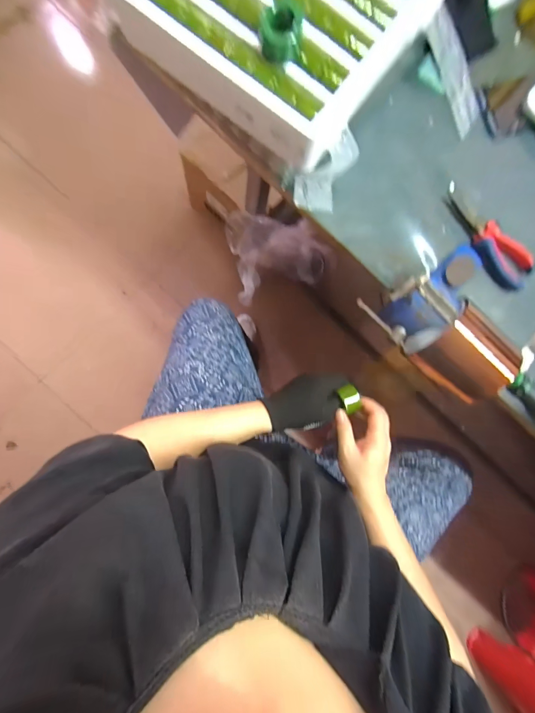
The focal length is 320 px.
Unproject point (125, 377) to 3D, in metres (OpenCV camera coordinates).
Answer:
(-0.480, 0.075, 1.075)

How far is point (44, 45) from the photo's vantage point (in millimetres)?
1448

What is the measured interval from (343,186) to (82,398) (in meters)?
1.000

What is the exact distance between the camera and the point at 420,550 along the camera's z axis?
1.671ft

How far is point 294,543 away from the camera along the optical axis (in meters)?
0.251

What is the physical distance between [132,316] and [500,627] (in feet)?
5.135

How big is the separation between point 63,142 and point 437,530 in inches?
90.85

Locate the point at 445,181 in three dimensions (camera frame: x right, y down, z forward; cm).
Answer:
(25.2, -24.6, 46.4)

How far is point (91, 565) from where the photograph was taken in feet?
0.512

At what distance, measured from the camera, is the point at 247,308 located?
1.097 m

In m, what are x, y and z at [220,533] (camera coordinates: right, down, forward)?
(-0.033, 0.126, 0.219)

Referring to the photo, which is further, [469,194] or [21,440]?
[21,440]

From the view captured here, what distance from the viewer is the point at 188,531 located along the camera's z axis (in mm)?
211

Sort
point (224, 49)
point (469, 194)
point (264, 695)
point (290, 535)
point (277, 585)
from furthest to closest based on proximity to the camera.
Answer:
1. point (469, 194)
2. point (224, 49)
3. point (290, 535)
4. point (277, 585)
5. point (264, 695)

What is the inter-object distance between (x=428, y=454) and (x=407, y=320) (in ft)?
1.231

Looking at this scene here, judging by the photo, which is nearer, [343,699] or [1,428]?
[343,699]

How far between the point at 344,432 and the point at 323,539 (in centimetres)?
18.2

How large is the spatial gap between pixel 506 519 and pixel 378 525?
3.080 feet

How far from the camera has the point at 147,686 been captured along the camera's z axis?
134mm

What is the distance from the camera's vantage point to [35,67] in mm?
1467

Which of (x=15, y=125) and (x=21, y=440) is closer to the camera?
(x=21, y=440)

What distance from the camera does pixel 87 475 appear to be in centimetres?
25.5

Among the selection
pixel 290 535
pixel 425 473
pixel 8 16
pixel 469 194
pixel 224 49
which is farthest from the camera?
pixel 8 16
